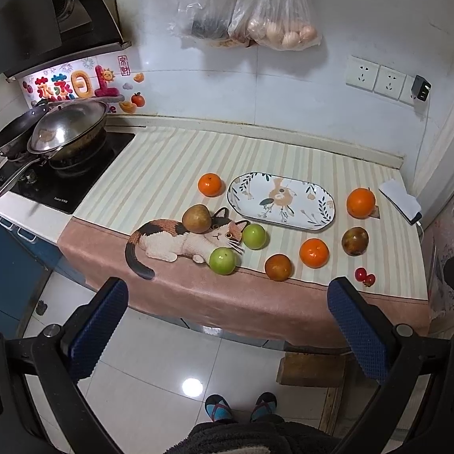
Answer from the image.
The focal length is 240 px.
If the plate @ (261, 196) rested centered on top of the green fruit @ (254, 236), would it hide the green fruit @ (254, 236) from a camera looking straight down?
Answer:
Yes
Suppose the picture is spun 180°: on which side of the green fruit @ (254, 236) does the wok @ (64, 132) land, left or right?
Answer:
Right
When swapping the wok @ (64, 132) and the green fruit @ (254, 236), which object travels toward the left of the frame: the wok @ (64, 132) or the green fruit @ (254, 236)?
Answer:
The green fruit
